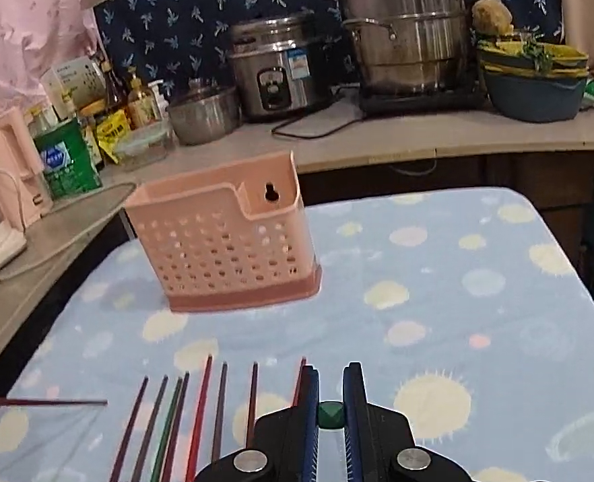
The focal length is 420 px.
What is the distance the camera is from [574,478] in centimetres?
20.1

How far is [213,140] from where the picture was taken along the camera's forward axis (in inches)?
39.52

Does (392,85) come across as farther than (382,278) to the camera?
Yes

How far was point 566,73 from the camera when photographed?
61.7 centimetres

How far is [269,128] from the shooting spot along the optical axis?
38.51 inches

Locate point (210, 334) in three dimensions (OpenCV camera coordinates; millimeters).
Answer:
(-94, 98, 433)

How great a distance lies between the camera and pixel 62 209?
30.95 inches

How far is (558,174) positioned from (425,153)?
0.330 metres

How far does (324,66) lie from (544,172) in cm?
58.7

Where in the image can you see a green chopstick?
[331, 415]

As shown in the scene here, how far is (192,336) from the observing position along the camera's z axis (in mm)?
436

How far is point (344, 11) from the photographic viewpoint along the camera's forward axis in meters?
0.828

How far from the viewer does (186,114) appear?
3.164 ft

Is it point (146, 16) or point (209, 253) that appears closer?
point (209, 253)

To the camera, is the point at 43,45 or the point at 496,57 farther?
the point at 43,45

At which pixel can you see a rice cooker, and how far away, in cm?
(276, 73), 93.3 cm

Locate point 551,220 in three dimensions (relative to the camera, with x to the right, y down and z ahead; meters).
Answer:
(0.563, -0.056, 0.808)

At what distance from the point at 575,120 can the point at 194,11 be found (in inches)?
43.00

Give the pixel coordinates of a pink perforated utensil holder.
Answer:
(221, 248)

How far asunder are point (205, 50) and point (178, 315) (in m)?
1.025
